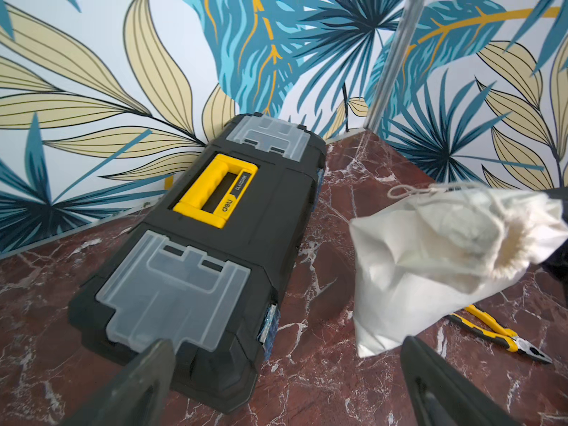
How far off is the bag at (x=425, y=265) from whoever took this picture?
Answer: approximately 191 mm
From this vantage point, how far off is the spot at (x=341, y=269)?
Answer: approximately 480 mm
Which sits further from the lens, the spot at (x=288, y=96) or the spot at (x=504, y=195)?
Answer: the spot at (x=288, y=96)
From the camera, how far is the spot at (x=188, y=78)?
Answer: approximately 445 mm
